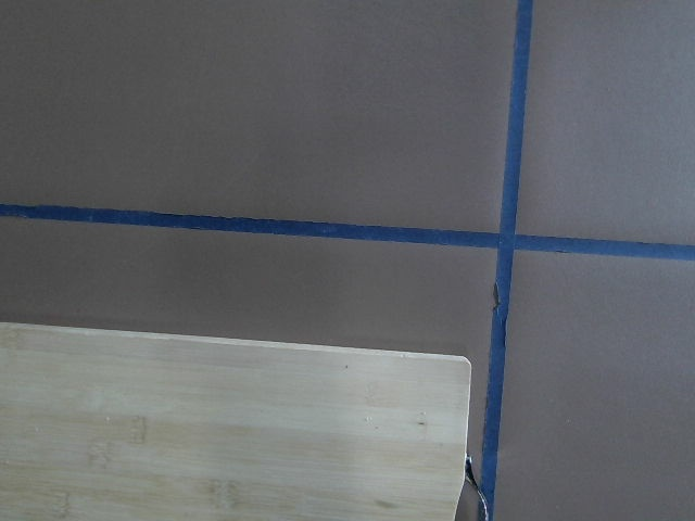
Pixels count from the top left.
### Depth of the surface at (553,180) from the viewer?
Approximately 34 cm.

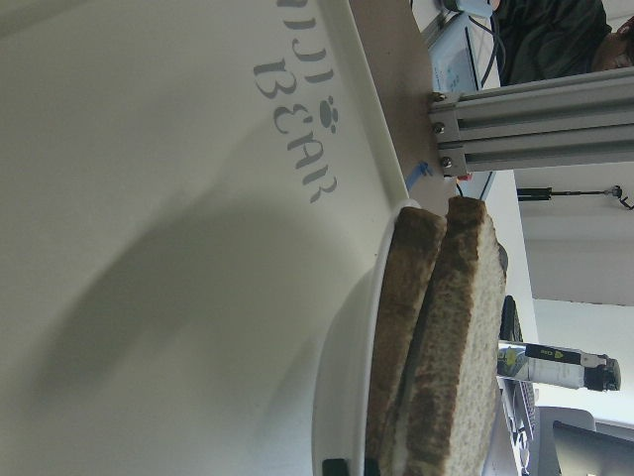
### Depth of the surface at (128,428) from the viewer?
Approximately 15 cm.

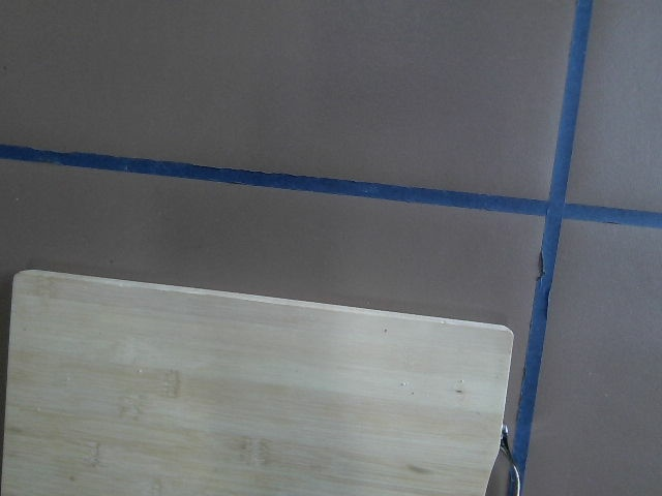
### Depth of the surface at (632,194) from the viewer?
Approximately 31 cm.

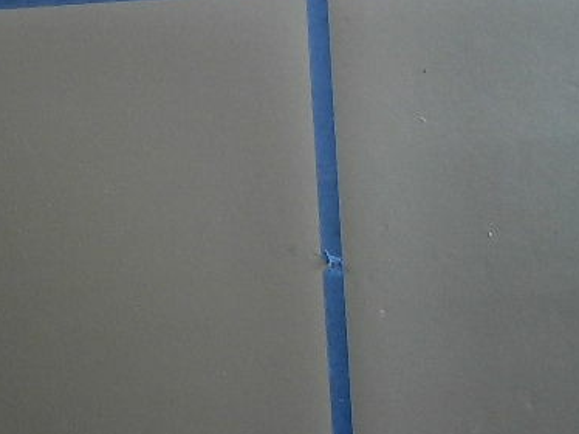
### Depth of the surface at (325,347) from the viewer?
Approximately 35 cm.

